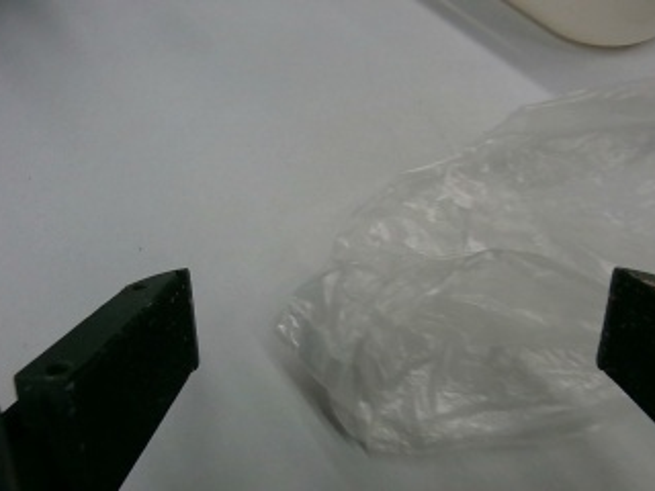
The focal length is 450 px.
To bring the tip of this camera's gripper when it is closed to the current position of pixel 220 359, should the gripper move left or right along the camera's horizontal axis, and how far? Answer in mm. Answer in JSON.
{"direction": "left", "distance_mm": 46}

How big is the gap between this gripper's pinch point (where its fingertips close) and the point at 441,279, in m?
0.03

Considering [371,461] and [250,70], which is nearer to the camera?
[371,461]

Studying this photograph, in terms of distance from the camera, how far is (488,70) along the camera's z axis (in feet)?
0.59

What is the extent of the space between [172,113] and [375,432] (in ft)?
0.47

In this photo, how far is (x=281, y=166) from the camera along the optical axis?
6.47 inches

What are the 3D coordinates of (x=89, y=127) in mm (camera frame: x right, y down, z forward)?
(-95, -47, 183)

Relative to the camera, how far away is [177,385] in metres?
0.09

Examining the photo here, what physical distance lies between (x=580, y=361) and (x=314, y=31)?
0.17 metres

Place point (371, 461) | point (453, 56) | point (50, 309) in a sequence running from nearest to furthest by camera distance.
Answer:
point (371, 461), point (50, 309), point (453, 56)

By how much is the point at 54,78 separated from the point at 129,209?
8.7 centimetres

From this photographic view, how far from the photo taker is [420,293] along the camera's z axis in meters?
0.13

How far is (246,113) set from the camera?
0.588ft

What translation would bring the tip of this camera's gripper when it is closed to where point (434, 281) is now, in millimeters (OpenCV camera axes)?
(18, 5, 23)

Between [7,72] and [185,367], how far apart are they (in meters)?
0.19

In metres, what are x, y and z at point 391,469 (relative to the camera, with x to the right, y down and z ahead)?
(0.016, 0.057, 0.112)

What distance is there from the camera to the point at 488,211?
14.6cm

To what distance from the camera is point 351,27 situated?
201mm

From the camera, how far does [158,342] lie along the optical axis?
0.08 metres

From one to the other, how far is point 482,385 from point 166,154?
13.7 centimetres

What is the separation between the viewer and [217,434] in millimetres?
120

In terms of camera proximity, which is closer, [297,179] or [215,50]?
[297,179]

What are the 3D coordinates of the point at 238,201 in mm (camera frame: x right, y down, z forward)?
(-31, -15, 158)

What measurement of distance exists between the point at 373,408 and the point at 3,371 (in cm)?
10.9

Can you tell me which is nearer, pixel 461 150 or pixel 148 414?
pixel 148 414

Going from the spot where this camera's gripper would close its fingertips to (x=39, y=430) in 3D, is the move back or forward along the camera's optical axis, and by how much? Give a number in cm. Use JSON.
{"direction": "back", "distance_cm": 5.3}

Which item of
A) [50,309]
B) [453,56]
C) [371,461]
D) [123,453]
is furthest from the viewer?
[453,56]
